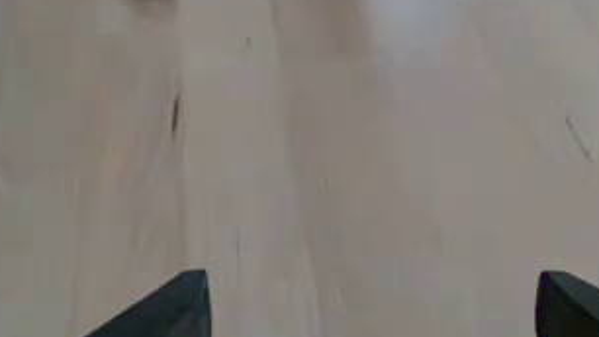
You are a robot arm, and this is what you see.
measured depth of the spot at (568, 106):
0.26m.
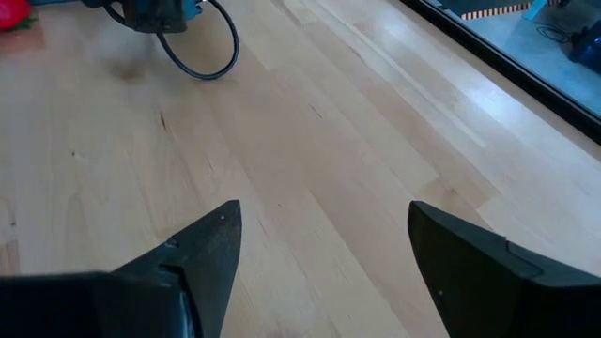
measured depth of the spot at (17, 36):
0.39m.
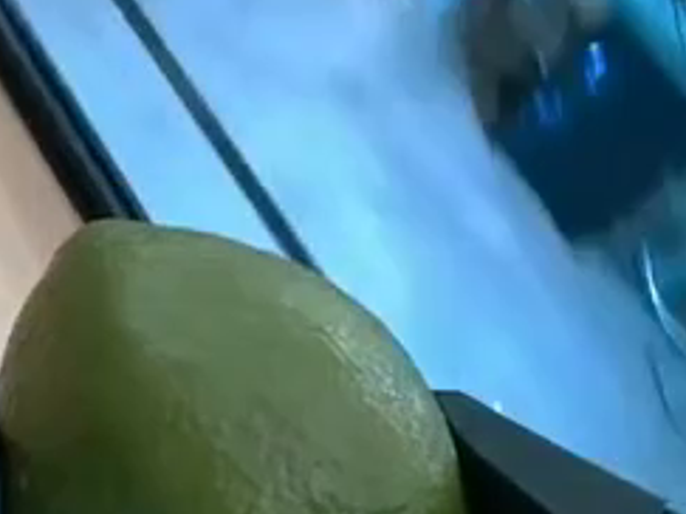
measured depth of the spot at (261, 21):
2.46m.
